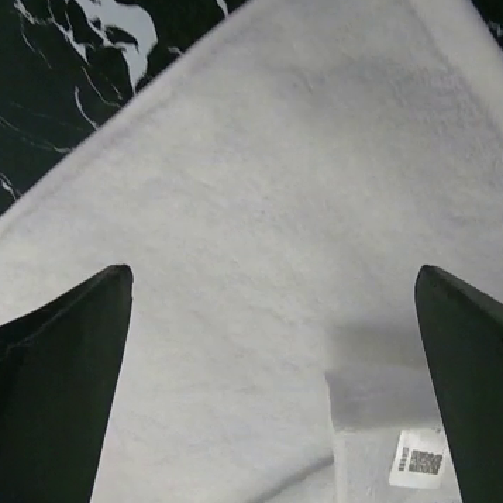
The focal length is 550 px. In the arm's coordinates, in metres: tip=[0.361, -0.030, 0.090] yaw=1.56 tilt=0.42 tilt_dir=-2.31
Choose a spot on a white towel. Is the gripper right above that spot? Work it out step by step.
White towel: pixel (347, 138)
Spot straight below the gripper: (339, 145)
Error right in the picture ≈ 0.003 m
Error up in the picture ≈ 0.003 m
Picture right, in the arm's axes = (cos(yaw), sin(yaw)) = (cos(1.56), sin(1.56)) = (0.011, 1.000)
Picture up, in the arm's axes = (-sin(yaw), cos(yaw)) = (-1.000, 0.011)
Move = error right × picture right + error up × picture up = 0.003 × (0.011, 1.000) + 0.003 × (-1.000, 0.011) = (-0.003, 0.003) m
Goal = tip + move = (0.361, -0.030) + (-0.003, 0.003) = (0.358, -0.027) m
Distance to move = √((-0.003)² + 0.003²) = 0.004 m
Lined up (within 0.02 m)? 0.004 < 0.02, so yes
